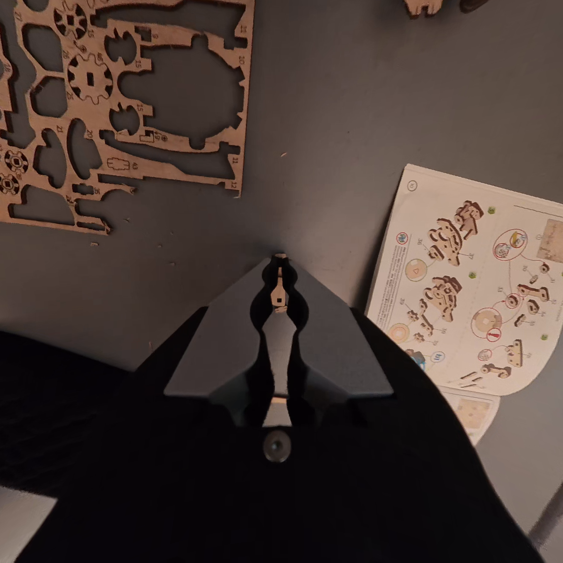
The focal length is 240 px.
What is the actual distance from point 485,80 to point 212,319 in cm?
20.1

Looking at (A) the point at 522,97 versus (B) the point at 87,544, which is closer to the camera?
(B) the point at 87,544

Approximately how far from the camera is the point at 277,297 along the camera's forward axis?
169mm

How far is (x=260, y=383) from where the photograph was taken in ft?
0.615

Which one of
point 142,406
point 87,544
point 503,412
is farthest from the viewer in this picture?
point 503,412

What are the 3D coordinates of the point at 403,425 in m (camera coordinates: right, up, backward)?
(0.030, -0.035, -0.057)

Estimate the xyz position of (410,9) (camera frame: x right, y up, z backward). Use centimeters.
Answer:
(6.0, 12.6, -10.9)

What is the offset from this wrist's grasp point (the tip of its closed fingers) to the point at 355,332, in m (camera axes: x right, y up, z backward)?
(0.028, -0.031, 0.070)

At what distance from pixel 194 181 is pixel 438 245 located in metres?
0.161

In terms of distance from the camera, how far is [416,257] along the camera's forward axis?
15.7 cm

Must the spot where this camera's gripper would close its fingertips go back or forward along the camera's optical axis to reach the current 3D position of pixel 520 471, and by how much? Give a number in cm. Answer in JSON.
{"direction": "forward", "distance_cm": 7.3}

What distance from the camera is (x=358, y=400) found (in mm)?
63

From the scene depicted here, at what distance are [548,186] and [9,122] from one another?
1.083 feet

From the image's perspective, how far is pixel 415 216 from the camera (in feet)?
0.507

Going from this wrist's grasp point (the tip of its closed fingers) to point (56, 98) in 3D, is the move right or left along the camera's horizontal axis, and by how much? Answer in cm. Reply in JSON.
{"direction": "left", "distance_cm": 12.4}

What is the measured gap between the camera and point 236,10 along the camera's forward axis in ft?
0.406

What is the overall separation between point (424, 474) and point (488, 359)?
178mm

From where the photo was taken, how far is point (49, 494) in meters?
0.188

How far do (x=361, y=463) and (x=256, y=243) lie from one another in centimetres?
13.2

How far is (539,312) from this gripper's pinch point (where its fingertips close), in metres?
0.187

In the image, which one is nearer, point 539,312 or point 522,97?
point 522,97

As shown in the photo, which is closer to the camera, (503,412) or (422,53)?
(422,53)

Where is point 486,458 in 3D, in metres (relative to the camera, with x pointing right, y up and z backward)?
(0.191, -0.165, -0.221)

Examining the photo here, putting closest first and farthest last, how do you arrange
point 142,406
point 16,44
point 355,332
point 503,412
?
point 142,406 → point 355,332 → point 16,44 → point 503,412

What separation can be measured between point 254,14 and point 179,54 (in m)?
0.046

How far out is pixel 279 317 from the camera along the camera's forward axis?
17.5cm

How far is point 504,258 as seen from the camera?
0.161 metres
